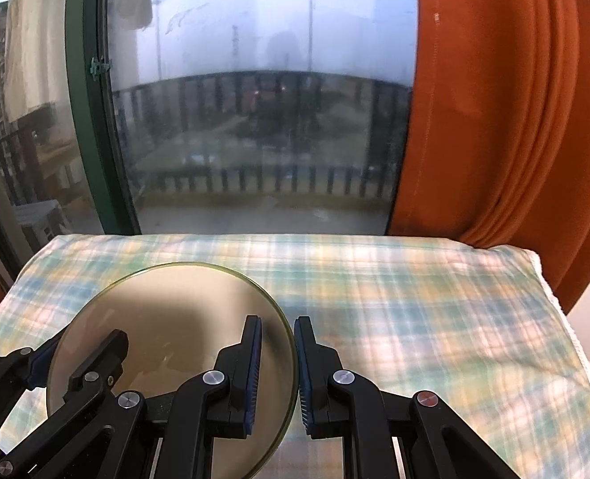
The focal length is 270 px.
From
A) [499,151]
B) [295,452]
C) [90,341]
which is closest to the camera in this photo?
[90,341]

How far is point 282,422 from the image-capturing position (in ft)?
0.268

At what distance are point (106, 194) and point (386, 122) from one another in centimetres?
68.4

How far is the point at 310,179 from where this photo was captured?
636mm

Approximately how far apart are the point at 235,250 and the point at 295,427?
0.997 feet

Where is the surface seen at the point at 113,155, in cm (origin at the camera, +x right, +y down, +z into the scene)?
(-44.8, -21.9, 55.3)

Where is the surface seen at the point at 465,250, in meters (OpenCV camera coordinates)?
(0.347, 0.017, 0.481)

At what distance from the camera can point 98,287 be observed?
0.365 meters

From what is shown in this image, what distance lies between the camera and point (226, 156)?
1.964 ft

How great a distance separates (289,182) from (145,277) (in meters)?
0.538

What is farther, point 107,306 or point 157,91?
point 157,91

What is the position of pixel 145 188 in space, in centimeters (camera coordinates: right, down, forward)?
(-39.2, -14.1, 63.8)

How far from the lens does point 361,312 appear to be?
36.8 cm

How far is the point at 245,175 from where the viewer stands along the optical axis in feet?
2.068

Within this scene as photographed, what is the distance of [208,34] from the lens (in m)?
0.425

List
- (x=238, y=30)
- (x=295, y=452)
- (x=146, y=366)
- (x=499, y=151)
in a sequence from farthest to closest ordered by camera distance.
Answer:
1. (x=238, y=30)
2. (x=499, y=151)
3. (x=295, y=452)
4. (x=146, y=366)

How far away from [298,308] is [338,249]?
0.142 m

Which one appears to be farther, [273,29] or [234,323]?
[273,29]

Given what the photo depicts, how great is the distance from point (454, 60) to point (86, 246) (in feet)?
2.502

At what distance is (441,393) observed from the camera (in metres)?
0.261

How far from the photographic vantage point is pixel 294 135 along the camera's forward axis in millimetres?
571

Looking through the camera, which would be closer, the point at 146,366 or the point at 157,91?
the point at 146,366

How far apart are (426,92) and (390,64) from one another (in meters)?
0.155
